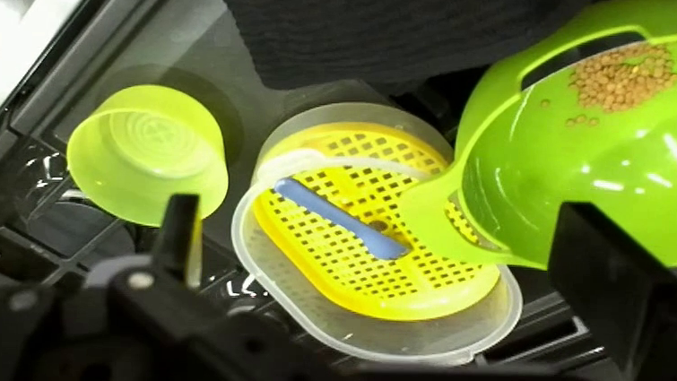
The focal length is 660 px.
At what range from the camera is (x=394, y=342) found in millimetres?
599

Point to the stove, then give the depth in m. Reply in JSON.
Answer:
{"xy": [201, 23], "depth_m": 0.428}

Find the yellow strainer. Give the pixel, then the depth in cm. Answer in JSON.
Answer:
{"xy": [386, 297], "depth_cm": 60.5}

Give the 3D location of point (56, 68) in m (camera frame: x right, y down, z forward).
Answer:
(-0.205, -0.088, 0.453)

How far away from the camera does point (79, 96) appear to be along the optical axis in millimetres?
482

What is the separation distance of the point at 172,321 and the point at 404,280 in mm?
494

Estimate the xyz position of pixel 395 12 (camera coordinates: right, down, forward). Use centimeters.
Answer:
(2.4, -7.6, 27.9)

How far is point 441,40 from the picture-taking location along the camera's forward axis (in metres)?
0.28

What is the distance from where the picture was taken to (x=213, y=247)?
1.965 feet

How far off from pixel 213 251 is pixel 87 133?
0.19 m

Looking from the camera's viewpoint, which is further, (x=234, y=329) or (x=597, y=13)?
(x=597, y=13)

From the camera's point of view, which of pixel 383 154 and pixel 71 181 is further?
pixel 71 181

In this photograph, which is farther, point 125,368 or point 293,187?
point 293,187

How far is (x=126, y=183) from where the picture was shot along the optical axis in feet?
1.69

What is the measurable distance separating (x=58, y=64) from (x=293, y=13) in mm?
227

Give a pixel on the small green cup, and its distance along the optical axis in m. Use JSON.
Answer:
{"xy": [148, 155], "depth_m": 0.514}

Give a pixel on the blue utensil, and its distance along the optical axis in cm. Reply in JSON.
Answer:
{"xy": [342, 219], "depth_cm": 48.0}

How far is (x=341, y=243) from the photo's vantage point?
55.2 centimetres

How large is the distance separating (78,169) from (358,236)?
219 millimetres

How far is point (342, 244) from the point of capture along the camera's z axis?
0.55 meters

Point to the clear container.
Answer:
(350, 333)

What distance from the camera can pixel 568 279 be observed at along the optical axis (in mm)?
162
